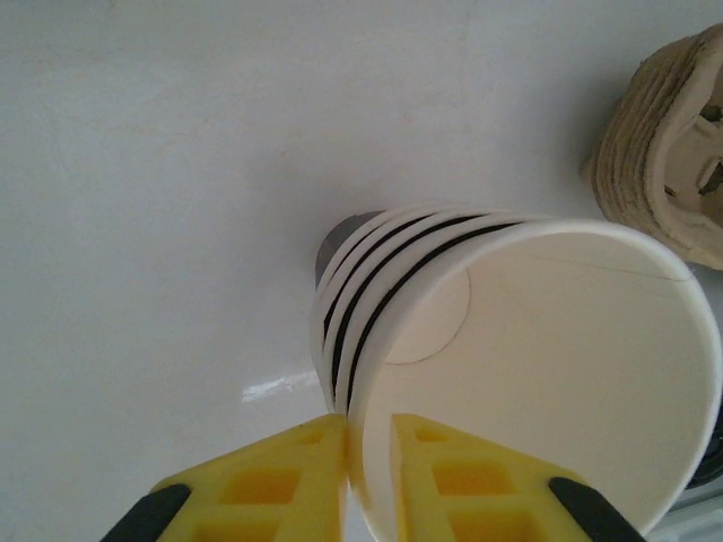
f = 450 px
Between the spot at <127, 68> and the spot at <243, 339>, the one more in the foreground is the spot at <127, 68>.
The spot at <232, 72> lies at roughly 226mm from the camera.
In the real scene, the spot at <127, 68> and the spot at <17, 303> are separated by 134mm, point to point.
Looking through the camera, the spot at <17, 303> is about 230mm away.
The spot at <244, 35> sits 224mm from the camera.
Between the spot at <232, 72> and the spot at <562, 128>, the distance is 192mm.
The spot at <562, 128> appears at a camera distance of 266mm.
